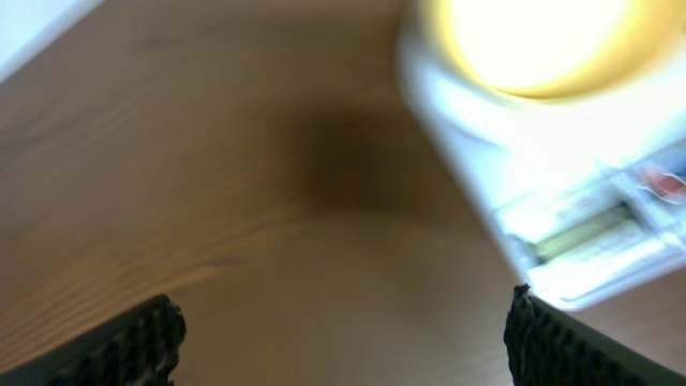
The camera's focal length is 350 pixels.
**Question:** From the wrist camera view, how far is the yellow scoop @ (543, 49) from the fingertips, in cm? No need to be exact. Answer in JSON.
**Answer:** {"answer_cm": 20}

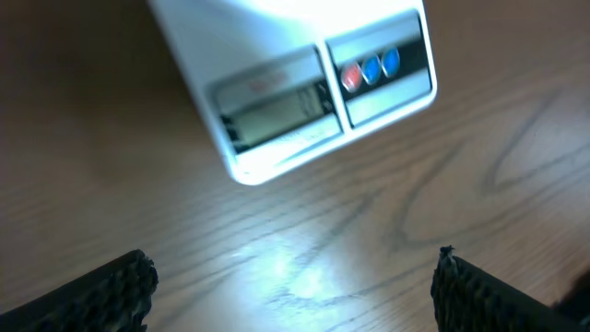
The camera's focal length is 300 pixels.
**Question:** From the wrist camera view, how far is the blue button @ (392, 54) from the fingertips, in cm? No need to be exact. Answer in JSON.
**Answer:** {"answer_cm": 15}

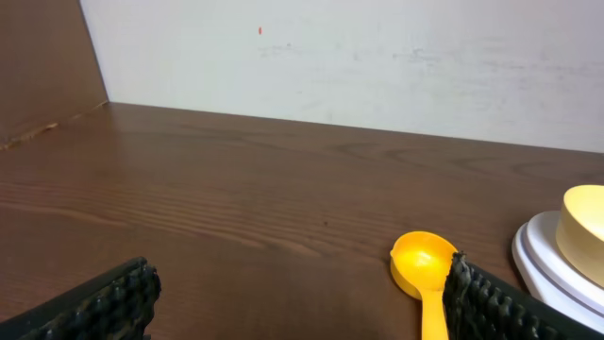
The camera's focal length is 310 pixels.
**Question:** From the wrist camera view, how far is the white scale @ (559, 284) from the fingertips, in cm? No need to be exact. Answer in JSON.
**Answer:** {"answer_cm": 29}

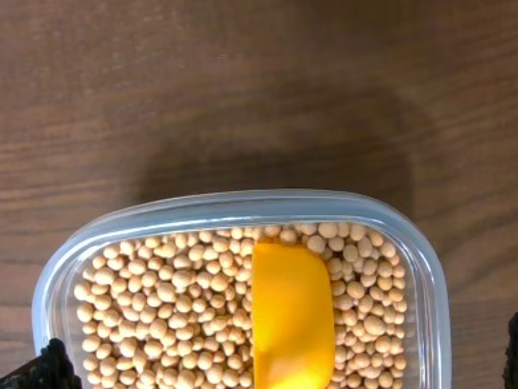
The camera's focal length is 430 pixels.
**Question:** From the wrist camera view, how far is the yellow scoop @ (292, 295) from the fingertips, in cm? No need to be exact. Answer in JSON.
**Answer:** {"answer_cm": 7}

